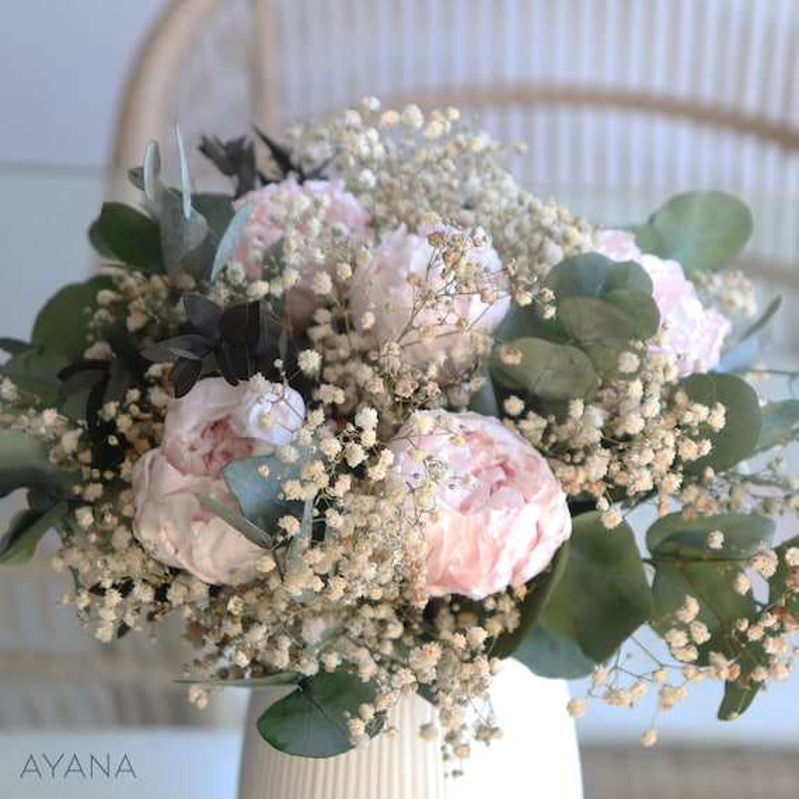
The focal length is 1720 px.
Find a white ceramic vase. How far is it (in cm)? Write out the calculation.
Location: (421, 763)
Opposite edges: (238, 777), (575, 738)
Size in pixels = sqrt((575 - 238)^2 + (777 - 738)^2) = 339 px
Real size ≈ 13.5 cm
Depth = focal length * real size / size in pixels = 1720 * 13.5 / 339 = 68.5 cm
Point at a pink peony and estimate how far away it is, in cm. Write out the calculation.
Location: (199, 471)
Opposite edges: (171, 565), (244, 383)
Size in pixels = sqrt((244 - 171)^2 + (565 - 383)^2) = 196 px
Real size ≈ 7.0 cm
Depth = focal length * real size / size in pixels = 1720 * 7.0 / 196 = 61.4 cm
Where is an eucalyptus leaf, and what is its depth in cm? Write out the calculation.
Location: (599, 589)
Opposite edges: (590, 658), (600, 516)
Size in pixels = sqrt((600 - 590)^2 + (658 - 516)^2) = 142 px
Real size ≈ 5.4 cm
Depth = focal length * real size / size in pixels = 1720 * 5.4 / 142 = 65.4 cm
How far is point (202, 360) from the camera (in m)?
0.626
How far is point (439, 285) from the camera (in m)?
0.631
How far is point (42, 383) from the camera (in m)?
0.705
